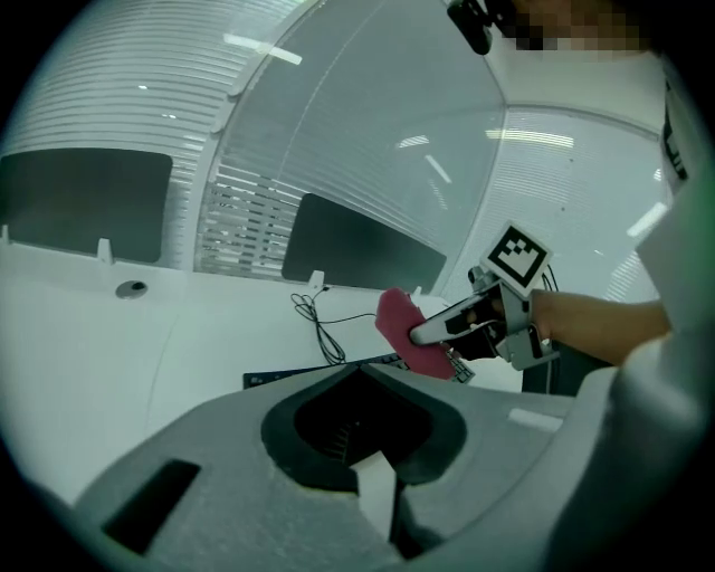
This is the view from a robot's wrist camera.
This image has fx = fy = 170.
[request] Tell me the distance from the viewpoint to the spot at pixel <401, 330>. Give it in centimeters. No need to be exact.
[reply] Around 22 cm
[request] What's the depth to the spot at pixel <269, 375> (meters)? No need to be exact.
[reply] Around 0.17 m
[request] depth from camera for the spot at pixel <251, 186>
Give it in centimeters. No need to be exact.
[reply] Around 33 cm
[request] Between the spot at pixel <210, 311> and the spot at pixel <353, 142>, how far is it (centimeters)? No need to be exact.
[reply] Around 55 cm
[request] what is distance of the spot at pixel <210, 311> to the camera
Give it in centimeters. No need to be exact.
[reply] Around 25 cm
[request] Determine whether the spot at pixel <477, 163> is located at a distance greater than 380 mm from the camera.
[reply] Yes
